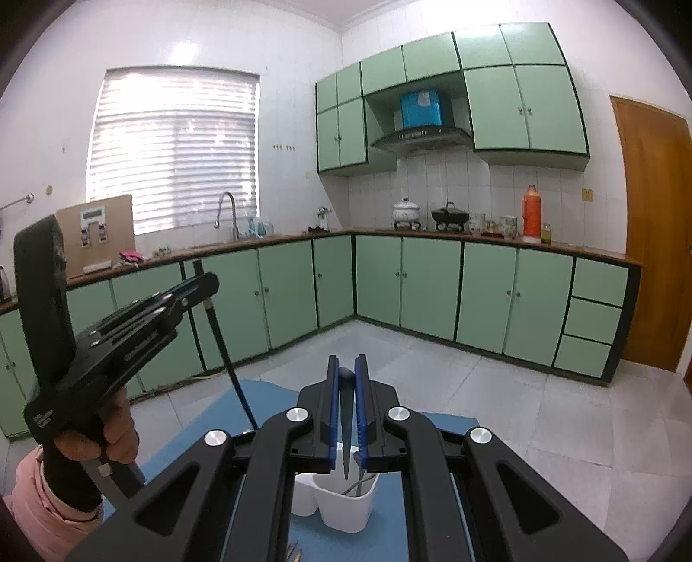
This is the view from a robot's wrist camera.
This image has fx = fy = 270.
Find a blue mat. Give the pixel, then the depth in m. Write "not visible" for anything that's not in the picture. -> (216, 415), 0.50 m
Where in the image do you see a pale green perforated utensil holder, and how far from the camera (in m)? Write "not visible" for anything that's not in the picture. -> not visible
The surface at (434, 387) — depth? -> roughly 1.36 m
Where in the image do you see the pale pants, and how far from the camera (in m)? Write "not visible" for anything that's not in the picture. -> not visible
